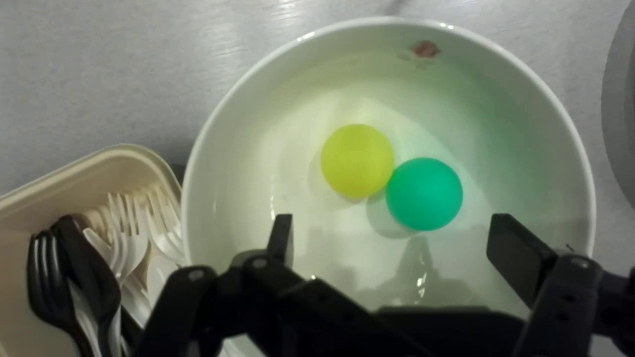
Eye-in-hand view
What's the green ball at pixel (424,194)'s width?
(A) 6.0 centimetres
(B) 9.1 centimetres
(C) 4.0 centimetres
(C) 4.0 centimetres
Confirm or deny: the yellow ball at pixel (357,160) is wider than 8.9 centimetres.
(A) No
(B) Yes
(A) No
